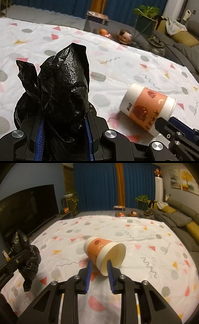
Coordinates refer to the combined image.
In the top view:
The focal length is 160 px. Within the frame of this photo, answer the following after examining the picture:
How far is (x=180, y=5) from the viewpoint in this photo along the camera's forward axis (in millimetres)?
2684

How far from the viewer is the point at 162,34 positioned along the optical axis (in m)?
2.31

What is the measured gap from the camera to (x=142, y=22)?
4.095ft

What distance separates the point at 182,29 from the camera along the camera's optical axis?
2332 millimetres

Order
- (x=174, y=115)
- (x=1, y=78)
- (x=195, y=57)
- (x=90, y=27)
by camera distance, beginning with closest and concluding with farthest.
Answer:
(x=1, y=78)
(x=174, y=115)
(x=90, y=27)
(x=195, y=57)

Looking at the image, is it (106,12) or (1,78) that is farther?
(106,12)

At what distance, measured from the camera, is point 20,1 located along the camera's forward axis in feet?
8.44

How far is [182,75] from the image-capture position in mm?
524

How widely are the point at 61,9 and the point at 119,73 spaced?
9.586 feet

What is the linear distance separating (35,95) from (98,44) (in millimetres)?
372

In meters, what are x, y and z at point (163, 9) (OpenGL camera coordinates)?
(1.513, 1.526, -3.036)

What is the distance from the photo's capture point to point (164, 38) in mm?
2192

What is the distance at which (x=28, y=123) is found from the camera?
85mm

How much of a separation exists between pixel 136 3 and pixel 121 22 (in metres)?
0.53

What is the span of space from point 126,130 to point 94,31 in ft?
3.36

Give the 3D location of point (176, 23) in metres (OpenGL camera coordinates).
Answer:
(1.438, 0.961, -2.426)

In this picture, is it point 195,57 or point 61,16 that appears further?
point 61,16
